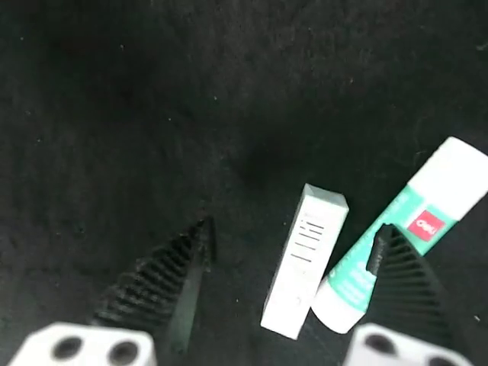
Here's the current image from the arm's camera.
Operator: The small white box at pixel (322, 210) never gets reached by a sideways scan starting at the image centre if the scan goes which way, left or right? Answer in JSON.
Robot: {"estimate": "left"}
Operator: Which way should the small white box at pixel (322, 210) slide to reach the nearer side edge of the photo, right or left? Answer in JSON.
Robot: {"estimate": "right"}
